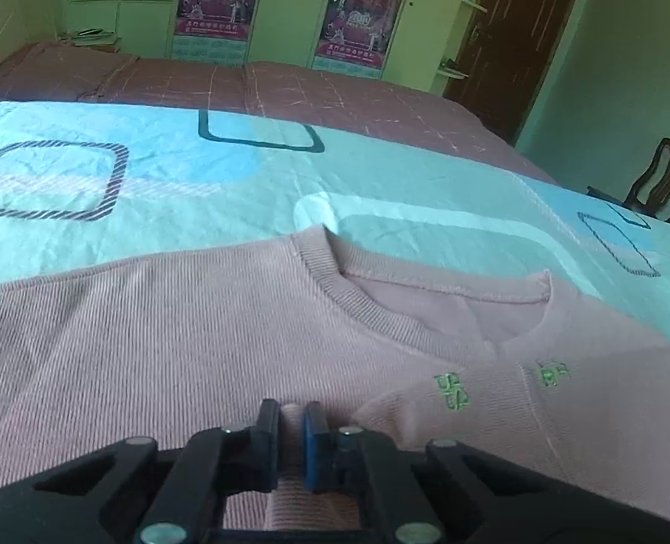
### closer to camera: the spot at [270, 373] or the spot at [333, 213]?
The spot at [270, 373]

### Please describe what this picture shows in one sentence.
A black two-jawed gripper holds part of a pinkish ribbed sweater laid out on a turquoise patterned cloth, with a brown covered surface, green walls, posters and a door in the background.

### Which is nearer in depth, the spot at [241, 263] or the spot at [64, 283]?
The spot at [64, 283]

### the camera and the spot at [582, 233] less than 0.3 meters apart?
No

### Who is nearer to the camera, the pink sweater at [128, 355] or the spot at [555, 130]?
The pink sweater at [128, 355]

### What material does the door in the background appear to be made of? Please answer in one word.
Wood

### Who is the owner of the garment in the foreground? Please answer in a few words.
The photo cannot show this.

